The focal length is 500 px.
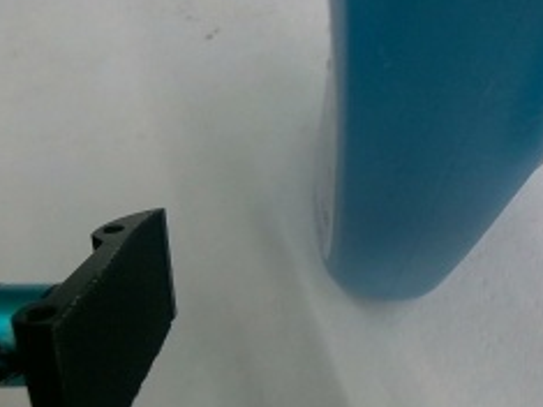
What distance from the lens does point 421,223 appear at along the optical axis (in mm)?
104

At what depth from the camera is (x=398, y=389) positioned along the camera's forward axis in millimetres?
164

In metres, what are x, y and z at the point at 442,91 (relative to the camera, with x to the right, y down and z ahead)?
(0.024, -0.016, 0.069)

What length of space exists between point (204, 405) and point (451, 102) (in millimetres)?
136

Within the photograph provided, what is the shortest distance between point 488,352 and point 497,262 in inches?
1.30

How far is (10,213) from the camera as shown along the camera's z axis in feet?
0.66

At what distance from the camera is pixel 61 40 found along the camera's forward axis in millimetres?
232

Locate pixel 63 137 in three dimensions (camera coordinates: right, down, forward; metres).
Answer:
(-0.084, -0.027, 0.213)

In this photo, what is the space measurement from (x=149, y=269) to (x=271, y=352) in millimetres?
89

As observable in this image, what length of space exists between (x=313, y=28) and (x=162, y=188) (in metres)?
0.10

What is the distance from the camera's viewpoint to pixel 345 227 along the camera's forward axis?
4.88 inches

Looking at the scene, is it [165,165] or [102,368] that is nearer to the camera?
[102,368]

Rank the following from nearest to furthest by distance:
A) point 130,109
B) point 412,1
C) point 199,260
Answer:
point 412,1, point 199,260, point 130,109

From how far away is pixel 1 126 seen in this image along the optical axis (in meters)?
0.22

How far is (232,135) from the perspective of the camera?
207 millimetres

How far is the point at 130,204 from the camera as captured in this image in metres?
0.20

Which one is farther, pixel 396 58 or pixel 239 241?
pixel 239 241

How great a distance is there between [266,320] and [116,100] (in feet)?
0.37

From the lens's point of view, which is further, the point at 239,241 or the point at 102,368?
the point at 239,241

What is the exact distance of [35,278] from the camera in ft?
0.62

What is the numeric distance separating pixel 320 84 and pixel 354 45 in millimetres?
146

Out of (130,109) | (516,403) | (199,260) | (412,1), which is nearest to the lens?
(412,1)

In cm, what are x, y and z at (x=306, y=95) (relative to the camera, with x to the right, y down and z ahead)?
(1.5, -4.5, 21.2)
